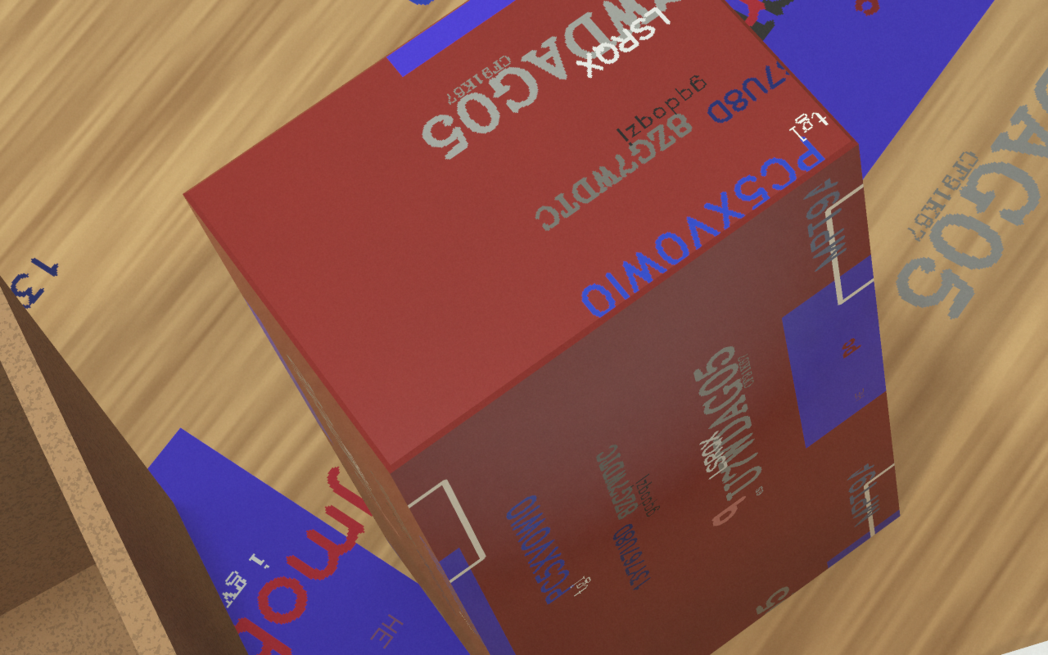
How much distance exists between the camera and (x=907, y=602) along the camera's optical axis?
547 millimetres

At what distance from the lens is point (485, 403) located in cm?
40.5

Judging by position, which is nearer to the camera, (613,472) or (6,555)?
(613,472)

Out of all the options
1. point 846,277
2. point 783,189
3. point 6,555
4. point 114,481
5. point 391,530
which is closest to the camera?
point 783,189

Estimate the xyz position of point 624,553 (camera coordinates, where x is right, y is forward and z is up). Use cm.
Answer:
(1.9, 48.1, -4.2)

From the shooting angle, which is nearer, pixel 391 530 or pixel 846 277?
pixel 846 277

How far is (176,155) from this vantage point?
24.73 inches

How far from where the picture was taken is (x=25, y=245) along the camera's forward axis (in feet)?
2.048

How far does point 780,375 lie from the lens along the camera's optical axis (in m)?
0.463

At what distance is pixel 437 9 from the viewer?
63.4 centimetres

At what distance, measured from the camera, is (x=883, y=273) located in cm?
58.2

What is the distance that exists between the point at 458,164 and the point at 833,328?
8.1 centimetres

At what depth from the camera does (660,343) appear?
0.425m

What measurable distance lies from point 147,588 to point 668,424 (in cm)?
9.5

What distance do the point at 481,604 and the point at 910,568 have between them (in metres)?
0.127

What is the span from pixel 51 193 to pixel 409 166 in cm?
22.5

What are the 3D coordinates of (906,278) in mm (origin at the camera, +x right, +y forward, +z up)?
(86, 580, 11)
